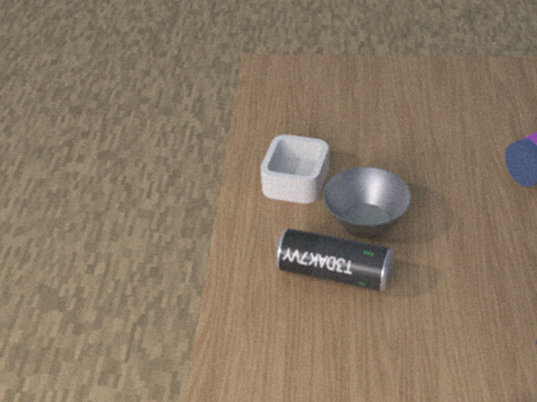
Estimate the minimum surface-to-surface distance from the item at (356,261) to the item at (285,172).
8.8 cm

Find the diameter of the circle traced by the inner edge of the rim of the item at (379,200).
10.8 cm

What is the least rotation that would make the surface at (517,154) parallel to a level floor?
90°

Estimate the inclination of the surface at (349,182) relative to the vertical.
27°

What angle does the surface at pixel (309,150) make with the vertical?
0°

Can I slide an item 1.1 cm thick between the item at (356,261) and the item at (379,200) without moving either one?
yes

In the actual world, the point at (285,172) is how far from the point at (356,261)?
23.0 cm

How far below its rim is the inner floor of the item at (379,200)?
4.3 cm

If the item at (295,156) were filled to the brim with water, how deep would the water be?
3.2 cm

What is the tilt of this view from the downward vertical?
48°

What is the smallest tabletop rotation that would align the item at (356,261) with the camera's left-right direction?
19°

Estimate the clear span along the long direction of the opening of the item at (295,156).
7.3 cm

